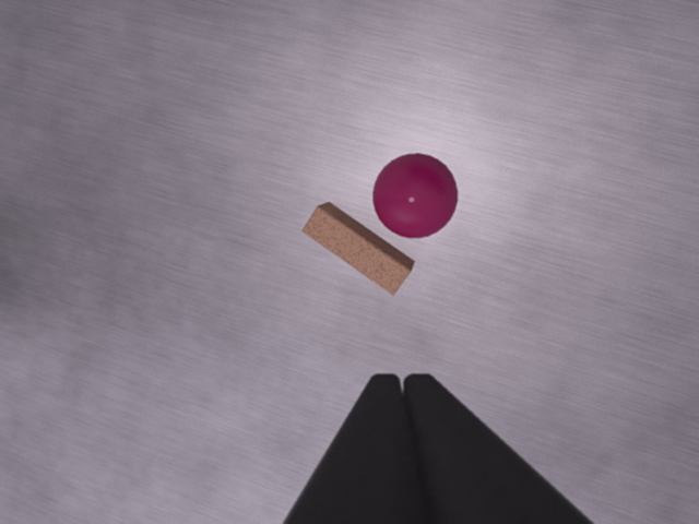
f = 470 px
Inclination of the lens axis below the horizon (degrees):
73°
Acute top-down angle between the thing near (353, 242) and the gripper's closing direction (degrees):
33°
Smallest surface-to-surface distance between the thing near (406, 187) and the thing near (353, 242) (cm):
1.0 cm
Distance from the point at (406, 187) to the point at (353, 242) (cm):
4.1 cm
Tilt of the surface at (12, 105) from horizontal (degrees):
0°
